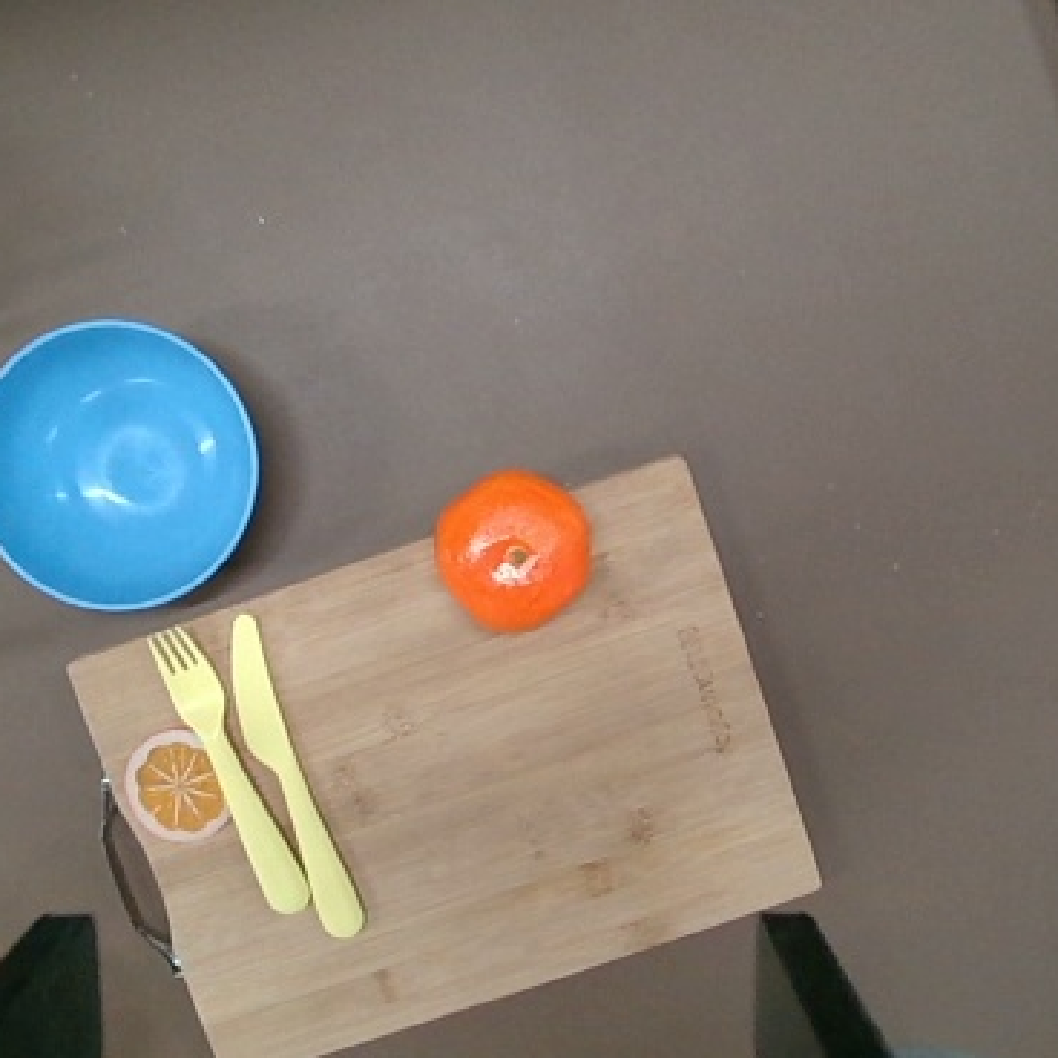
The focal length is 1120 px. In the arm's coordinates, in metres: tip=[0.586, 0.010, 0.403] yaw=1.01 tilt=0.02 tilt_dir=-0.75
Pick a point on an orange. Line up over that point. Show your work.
Orange: pixel (513, 541)
Where the gripper would land: (481, 578)
Error right in the picture ≈ 0.015 m
Error up in the picture ≈ 0.016 m
Picture right, in the arm's axes = (cos(yaw), sin(yaw)) = (cos(1.01), sin(1.01)) = (0.532, 0.847)
Picture up, in the arm's axes = (-sin(yaw), cos(yaw)) = (-0.847, 0.532)
Move = error right * picture right + error up * picture up = 0.015 * (0.532, 0.847) + 0.016 * (-0.847, 0.532) = (-0.006, 0.021) m
New position = tip + move = (0.586, 0.010) + (-0.006, 0.021) = (0.580, 0.031) m
Distance to move = sqrt((-0.006)^2 + 0.021^2) = 0.022 m
Lined up before moving (within 0.02 m)? 0.022 >= 0.02, so no
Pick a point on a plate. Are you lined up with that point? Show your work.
Plate: pixel (110, 441)
Where the gripper would land: (481, 578)
Error right in the picture ≈ -0.182 m
Error up in the picture ≈ 0.063 m
Picture right, in the arm's axes = (cos(yaw), sin(yaw)) = (cos(1.01), sin(1.01)) = (0.532, 0.847)
Picture up, in the arm's axes = (-sin(yaw), cos(yaw)) = (-0.847, 0.532)
Move = error right * picture right + error up * picture up = -0.182 * (0.532, 0.847) + 0.063 * (-0.847, 0.532) = (-0.150, -0.121) m
New position = tip + move = (0.586, 0.010) + (-0.150, -0.121) = (0.436, -0.111) m
Distance to move = sqrt((-0.150)^2 + (-0.121)^2) = 0.193 m
Lined up (within 0.02 m)? 0.193 >= 0.02, so no
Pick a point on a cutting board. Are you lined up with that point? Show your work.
Cutting board: pixel (553, 800)
Where the gripper would land: (481, 578)
Error right in the picture ≈ 0.034 m
Error up in the picture ≈ -0.123 m
Picture right, in the arm's axes = (cos(yaw), sin(yaw)) = (cos(1.01), sin(1.01)) = (0.532, 0.847)
Picture up, in the arm's axes = (-sin(yaw), cos(yaw)) = (-0.847, 0.532)
Move = error right * picture right + error up * picture up = 0.034 * (0.532, 0.847) + (-0.123) * (-0.847, 0.532) = (0.122, -0.037) m
New position = tip + move = (0.586, 0.010) + (0.122, -0.037) = (0.708, -0.027) m
Distance to move = sqrt(0.122^2 + (-0.037)^2) = 0.127 m
Lined up (within 0.02 m)? 0.127 >= 0.02, so no
